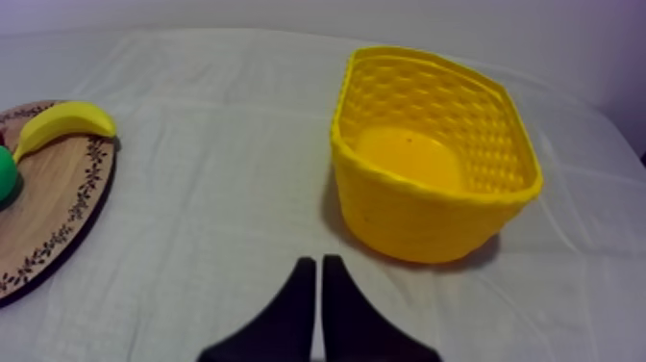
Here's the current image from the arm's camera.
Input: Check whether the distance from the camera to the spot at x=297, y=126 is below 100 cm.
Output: Yes
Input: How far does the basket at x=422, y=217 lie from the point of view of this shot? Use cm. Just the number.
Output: 26.5
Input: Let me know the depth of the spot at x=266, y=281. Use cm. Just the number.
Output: 28.8
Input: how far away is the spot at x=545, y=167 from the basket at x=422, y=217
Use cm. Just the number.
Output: 32.3
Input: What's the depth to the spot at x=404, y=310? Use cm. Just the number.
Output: 29.1
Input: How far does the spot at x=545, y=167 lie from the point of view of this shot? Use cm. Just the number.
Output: 47.5
